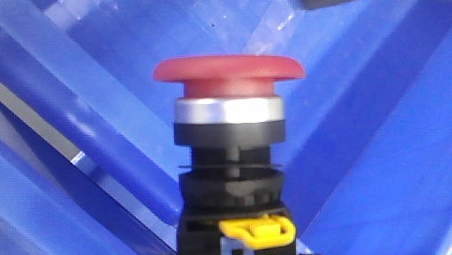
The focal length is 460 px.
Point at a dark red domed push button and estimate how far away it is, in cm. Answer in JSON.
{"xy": [209, 76], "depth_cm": 10.7}
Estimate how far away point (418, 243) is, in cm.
22.1
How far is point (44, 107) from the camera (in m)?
0.184
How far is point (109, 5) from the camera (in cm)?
34.5
